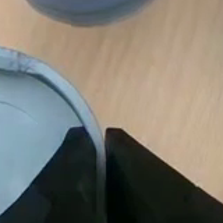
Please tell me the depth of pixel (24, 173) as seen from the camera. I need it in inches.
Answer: 5 inches.
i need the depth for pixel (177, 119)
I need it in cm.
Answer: 16 centimeters.
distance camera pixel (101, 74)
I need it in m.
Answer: 0.17 meters.
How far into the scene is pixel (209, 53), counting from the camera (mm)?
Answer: 170 millimeters.
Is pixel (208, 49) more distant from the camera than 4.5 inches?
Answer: Yes.
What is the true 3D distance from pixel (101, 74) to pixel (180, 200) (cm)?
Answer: 10 centimeters.
